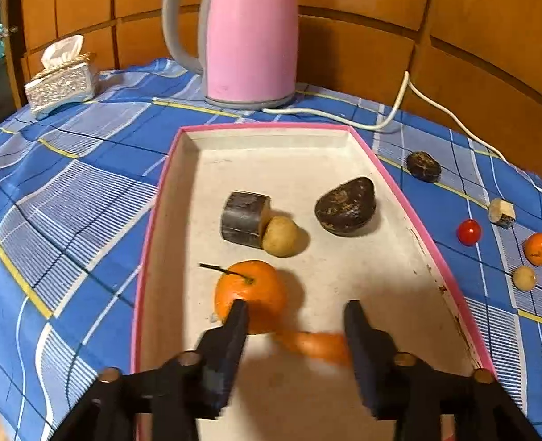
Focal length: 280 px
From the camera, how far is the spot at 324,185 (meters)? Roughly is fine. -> 0.25 m
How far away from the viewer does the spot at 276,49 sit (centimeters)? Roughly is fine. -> 32 cm
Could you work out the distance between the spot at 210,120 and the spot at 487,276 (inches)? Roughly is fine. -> 15 in
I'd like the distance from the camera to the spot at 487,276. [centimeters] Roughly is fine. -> 19 cm
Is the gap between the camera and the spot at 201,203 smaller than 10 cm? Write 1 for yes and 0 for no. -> 0
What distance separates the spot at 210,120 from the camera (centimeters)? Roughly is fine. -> 34 cm
